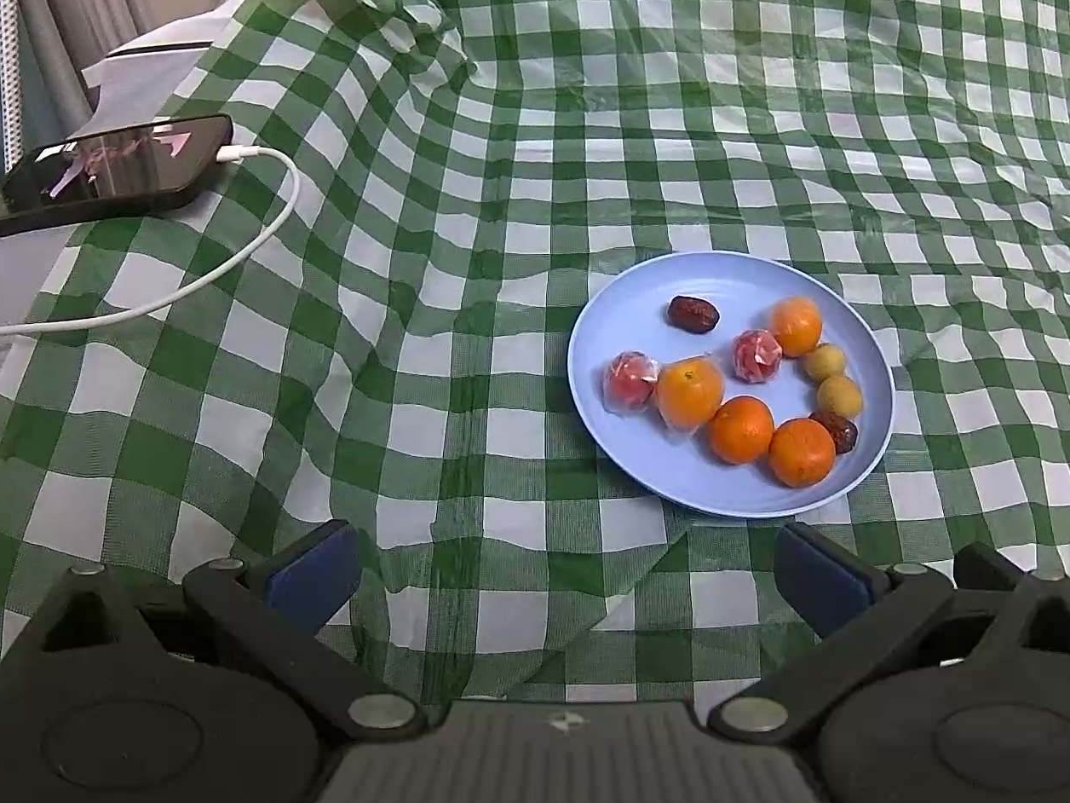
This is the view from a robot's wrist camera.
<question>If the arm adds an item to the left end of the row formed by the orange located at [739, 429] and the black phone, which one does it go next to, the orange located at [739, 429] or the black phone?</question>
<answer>the black phone</answer>
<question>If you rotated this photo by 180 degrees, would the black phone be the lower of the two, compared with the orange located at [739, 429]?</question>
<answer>yes</answer>
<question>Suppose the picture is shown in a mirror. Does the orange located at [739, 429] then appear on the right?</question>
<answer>no</answer>
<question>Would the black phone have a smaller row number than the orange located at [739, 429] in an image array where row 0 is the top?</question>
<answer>yes</answer>
